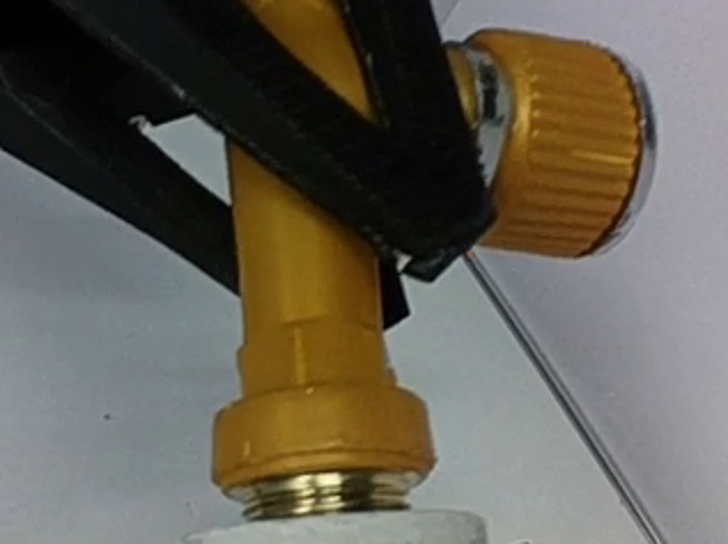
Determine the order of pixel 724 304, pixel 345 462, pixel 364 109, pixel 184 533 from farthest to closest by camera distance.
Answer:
pixel 724 304, pixel 184 533, pixel 364 109, pixel 345 462

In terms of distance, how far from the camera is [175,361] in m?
0.454

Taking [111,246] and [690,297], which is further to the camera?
[690,297]

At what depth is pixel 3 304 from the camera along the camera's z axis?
41.3cm

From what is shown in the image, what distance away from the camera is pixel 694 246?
1.987 feet

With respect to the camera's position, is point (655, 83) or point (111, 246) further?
point (655, 83)

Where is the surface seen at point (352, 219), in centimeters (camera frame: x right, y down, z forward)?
(-0.1, -0.7, 10.1)

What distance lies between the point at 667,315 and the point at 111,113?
1.910 ft

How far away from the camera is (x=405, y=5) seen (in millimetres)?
111

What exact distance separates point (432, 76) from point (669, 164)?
57.5 cm

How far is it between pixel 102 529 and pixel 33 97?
0.286 metres

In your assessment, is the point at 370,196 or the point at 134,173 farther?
the point at 134,173

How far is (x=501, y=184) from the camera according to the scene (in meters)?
0.122

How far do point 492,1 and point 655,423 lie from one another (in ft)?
1.468

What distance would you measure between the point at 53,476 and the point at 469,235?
32.0 centimetres

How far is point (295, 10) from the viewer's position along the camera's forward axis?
0.368ft

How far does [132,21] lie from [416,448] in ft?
0.212

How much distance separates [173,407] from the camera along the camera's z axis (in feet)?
1.407

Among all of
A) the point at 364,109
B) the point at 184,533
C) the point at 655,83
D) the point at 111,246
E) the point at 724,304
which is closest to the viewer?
the point at 364,109

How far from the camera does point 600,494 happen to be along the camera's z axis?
57.3 cm

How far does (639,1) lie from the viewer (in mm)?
644

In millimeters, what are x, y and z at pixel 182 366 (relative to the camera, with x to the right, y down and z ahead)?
(-106, 56, 455)

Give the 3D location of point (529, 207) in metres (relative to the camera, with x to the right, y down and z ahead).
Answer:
(0.026, -0.010, 0.124)
